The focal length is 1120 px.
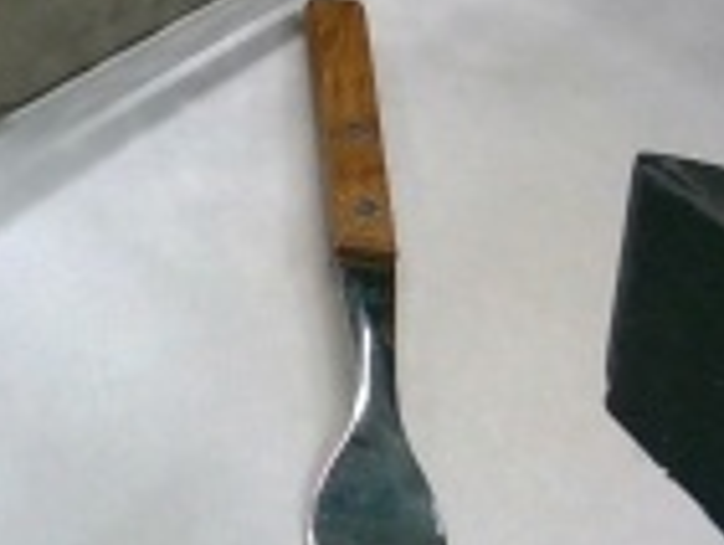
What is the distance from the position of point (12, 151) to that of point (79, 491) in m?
0.09

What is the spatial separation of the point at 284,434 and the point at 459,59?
14.4 cm

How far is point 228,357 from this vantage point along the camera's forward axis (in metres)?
0.21

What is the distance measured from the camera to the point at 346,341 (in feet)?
0.74

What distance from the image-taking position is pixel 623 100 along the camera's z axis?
1.049 ft

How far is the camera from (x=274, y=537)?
7.53 inches

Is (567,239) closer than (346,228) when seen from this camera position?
No

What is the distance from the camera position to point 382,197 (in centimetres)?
24.2

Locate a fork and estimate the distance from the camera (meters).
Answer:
(372, 377), 0.217 meters

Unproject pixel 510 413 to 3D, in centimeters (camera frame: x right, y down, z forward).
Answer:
(2.7, 2.6, 22.7)

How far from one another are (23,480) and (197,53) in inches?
5.25

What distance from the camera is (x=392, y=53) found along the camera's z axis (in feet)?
1.00

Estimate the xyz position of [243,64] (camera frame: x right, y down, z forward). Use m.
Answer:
(-0.030, -0.053, 0.282)

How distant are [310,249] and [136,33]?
0.246ft

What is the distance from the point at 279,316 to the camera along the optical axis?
0.740 ft

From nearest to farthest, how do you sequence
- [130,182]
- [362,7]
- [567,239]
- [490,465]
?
[490,465] → [130,182] → [567,239] → [362,7]

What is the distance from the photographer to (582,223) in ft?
0.91
